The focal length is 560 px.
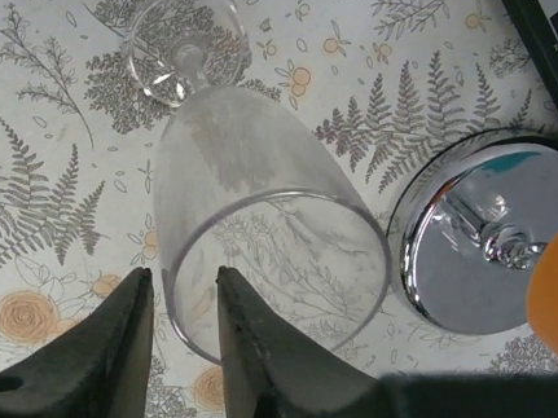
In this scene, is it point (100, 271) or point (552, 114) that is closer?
point (100, 271)

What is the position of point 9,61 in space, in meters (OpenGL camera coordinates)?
(-0.145, 0.080, -0.283)

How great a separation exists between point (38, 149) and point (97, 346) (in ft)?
0.82

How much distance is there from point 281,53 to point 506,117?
0.16 metres

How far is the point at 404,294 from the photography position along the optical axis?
414 millimetres

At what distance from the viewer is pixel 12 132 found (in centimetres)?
29.7

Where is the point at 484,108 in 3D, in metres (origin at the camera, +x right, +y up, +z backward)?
(0.127, 0.064, -0.379)

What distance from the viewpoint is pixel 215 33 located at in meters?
0.31

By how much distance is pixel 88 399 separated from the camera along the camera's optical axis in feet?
0.23

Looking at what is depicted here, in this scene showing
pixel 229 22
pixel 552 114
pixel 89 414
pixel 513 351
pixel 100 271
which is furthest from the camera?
pixel 513 351

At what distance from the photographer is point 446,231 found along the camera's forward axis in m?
0.38

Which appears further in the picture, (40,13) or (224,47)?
(224,47)

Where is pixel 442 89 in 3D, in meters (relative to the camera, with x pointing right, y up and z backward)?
(0.098, 0.074, -0.365)

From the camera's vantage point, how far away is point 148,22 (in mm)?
298

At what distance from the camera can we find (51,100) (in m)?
0.30

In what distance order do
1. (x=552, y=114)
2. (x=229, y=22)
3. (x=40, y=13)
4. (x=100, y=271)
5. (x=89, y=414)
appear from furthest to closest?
(x=552, y=114) → (x=100, y=271) → (x=229, y=22) → (x=40, y=13) → (x=89, y=414)

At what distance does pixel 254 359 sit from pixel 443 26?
1.016 feet

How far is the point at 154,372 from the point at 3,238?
5.51 inches

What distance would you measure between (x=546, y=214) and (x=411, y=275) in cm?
9.6

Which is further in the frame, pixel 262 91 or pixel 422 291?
pixel 422 291

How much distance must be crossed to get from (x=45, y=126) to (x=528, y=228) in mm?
313

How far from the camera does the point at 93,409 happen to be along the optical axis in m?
0.07

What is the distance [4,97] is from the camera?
0.947 ft
